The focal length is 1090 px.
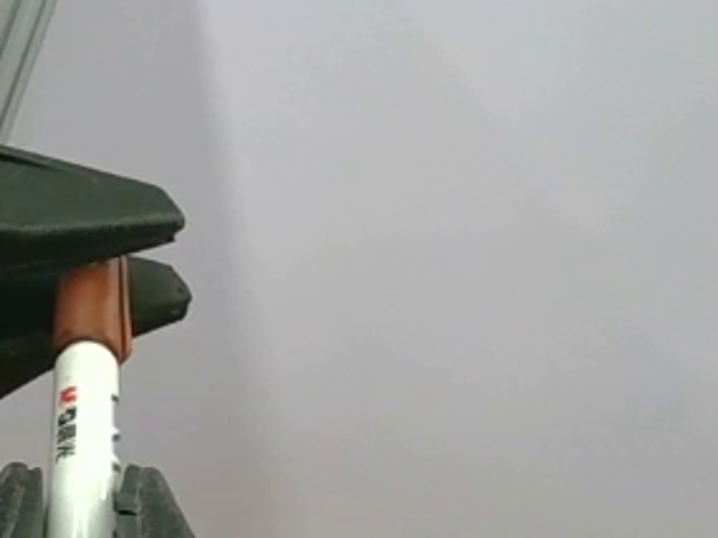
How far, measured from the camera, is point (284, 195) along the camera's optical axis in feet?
2.552

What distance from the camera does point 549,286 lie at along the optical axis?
2.363ft

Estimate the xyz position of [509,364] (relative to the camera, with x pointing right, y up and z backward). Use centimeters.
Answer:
(9.1, -6.2, -72.1)

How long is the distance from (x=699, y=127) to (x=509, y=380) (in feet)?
0.610

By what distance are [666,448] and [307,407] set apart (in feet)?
0.736

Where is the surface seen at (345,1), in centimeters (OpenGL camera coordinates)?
(-1.4, 18.5, -78.3)

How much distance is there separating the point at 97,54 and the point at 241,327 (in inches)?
9.77

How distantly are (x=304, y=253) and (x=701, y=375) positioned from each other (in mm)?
259

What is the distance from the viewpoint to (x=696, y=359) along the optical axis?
69.2 cm

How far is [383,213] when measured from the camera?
2.480 feet

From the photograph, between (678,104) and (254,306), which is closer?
(678,104)

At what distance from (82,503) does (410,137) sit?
2.107 feet

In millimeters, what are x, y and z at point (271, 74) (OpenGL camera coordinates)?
(-65, 138, -792)

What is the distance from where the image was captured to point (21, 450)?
2.634 feet

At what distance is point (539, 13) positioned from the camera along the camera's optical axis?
0.743 metres

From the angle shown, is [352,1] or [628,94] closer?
[628,94]

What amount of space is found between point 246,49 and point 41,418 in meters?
0.315

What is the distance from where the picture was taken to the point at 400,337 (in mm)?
743

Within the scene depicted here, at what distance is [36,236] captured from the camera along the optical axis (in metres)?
0.170

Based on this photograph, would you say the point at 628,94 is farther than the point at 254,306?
No

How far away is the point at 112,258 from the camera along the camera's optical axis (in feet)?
0.589
